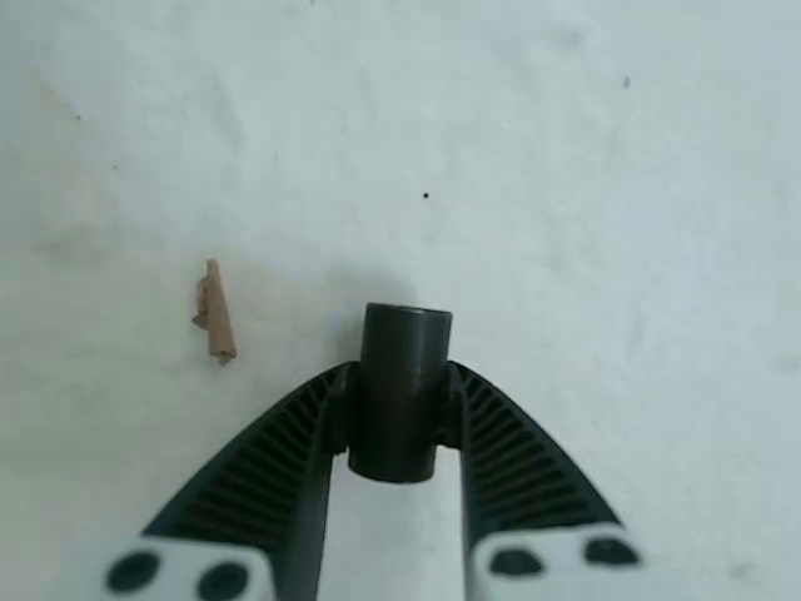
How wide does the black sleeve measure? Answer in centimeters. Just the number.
1.8
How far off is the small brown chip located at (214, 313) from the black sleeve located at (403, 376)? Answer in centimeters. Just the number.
4.3
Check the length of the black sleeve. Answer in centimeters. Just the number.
3.6
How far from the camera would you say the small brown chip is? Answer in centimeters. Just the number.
12.1
